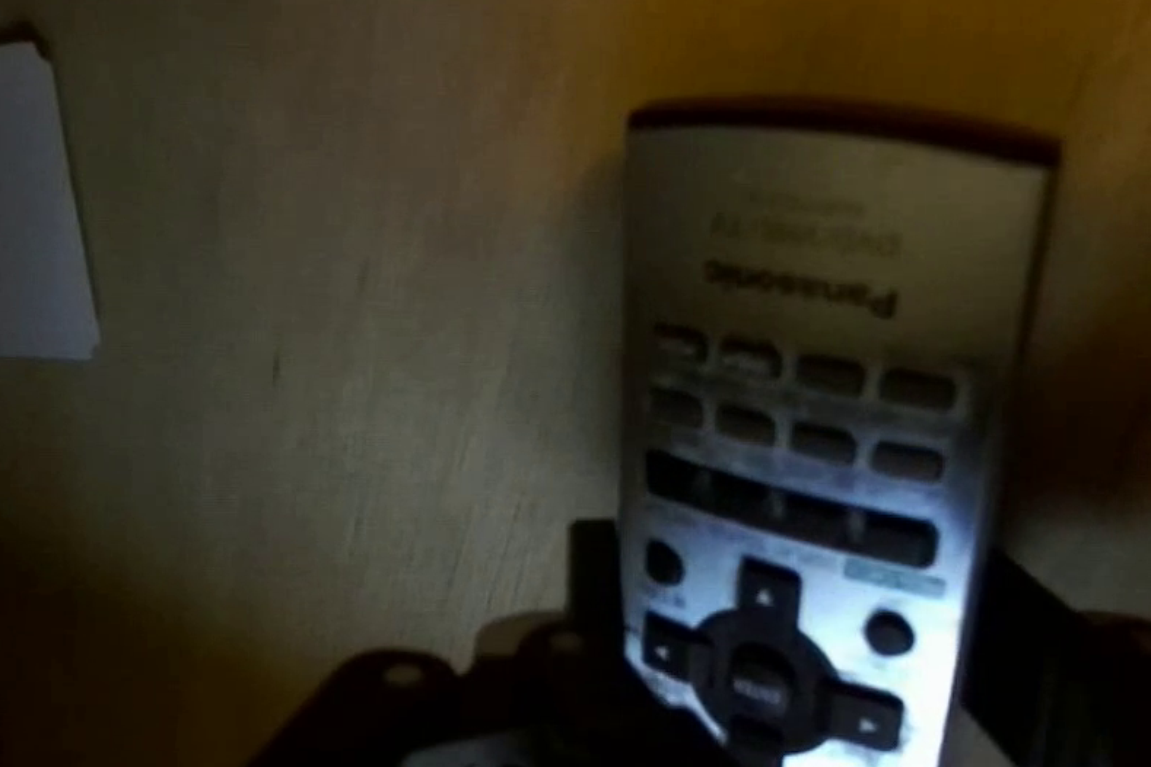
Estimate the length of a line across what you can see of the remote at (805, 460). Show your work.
Actual size ≈ 4.7 cm
Edges: (621, 430), (997, 493)
Size in the image = √((997 - 621)² + (493 - 430)²) = 381 px
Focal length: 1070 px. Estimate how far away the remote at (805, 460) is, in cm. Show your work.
Distance from the camera = focal length × actual size / size in the image = 1070 × 4.7 / 381 = 13.2 cm
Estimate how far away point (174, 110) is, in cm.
18.8
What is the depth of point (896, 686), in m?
0.131
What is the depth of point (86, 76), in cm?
19.3
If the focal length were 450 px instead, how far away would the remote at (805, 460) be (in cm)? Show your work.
Distance from the camera = focal length × actual size / size in the image = 450 × 4.7 / 381 = 5.6 cm
